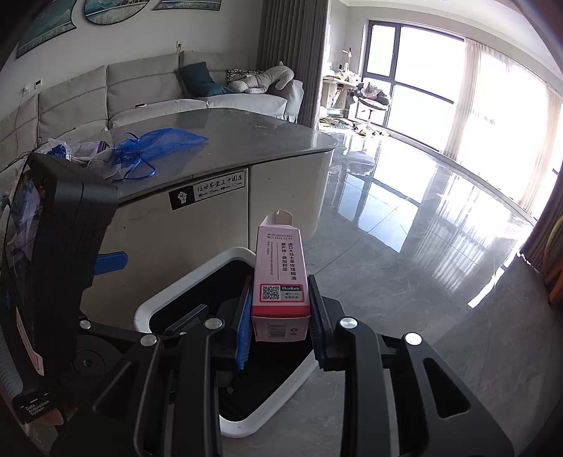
### From the camera's viewpoint, is pixel (248, 264) closer in than pixel (377, 92)? True or false?
True.

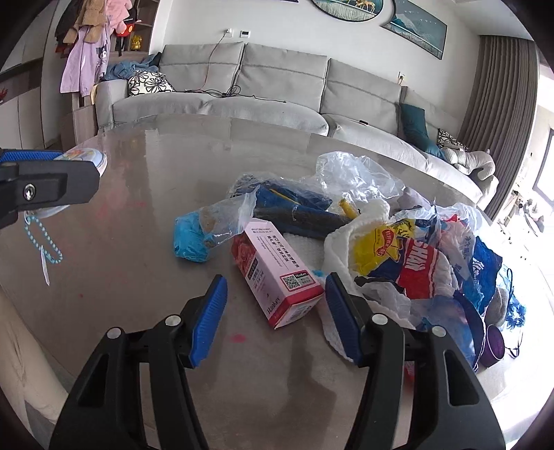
### From the camera's viewpoint, is pixel (381, 309) closer in than pixel (397, 94)? True or false?
True.

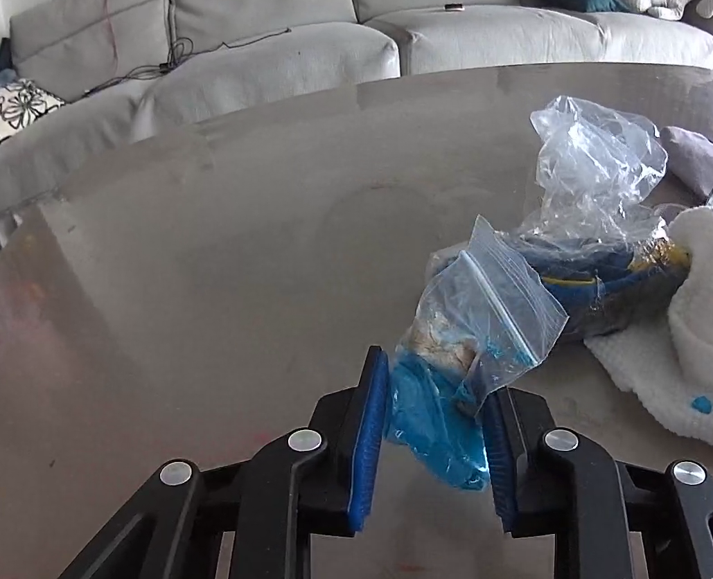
### From the camera's viewpoint, is pixel (492, 97) closer in than pixel (526, 36)? True or false?
True.

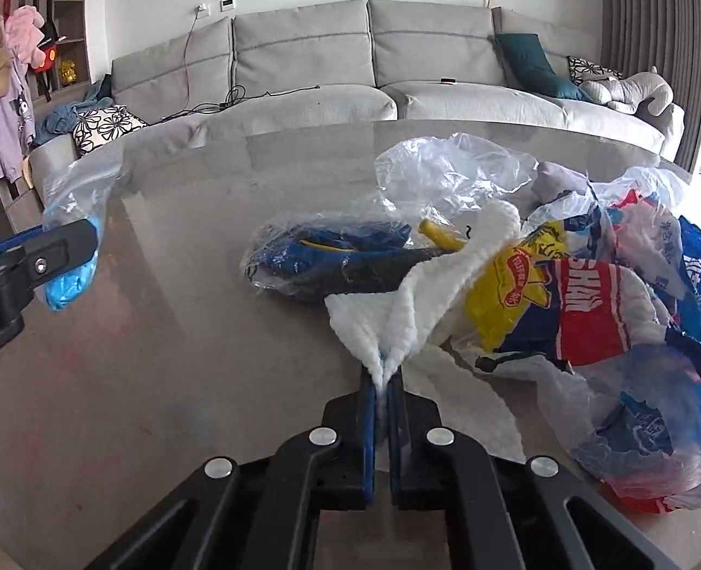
### From the camera's viewpoint, is pixel (370, 259) closer in than pixel (508, 336)? True or false?
False.

